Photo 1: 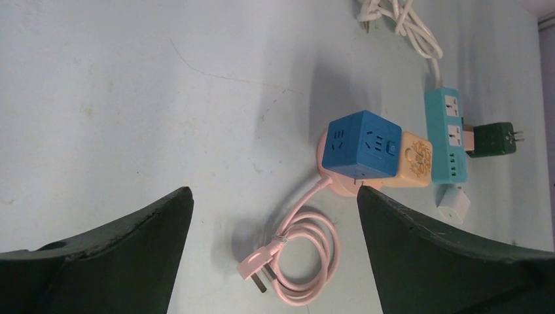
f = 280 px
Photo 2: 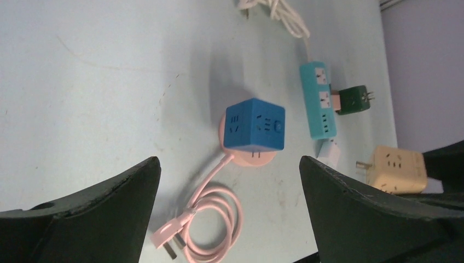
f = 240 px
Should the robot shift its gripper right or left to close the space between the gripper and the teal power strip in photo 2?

Right.

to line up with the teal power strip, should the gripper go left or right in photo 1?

Right.

